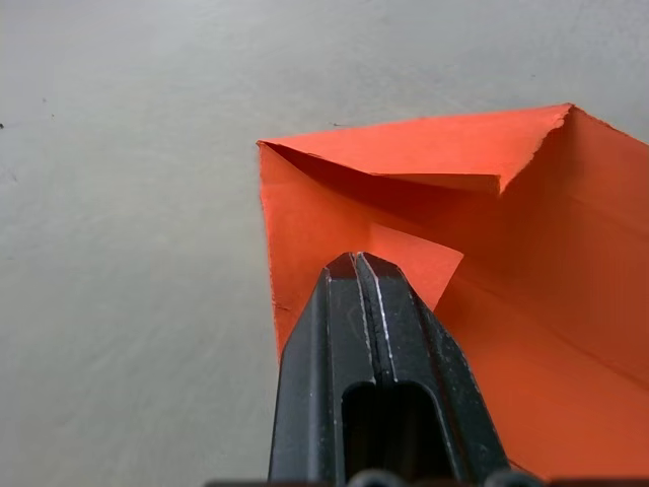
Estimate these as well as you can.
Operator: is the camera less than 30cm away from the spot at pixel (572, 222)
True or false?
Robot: True.
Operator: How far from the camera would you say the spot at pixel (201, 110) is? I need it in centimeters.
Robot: 12.9cm.
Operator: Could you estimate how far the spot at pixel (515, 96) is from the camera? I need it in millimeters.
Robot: 143mm.
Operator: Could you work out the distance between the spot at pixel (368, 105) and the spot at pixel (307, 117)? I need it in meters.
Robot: 0.022m.
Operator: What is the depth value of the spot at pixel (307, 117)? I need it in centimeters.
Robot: 13.2cm.
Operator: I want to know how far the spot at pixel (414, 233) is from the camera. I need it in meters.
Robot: 0.105m.
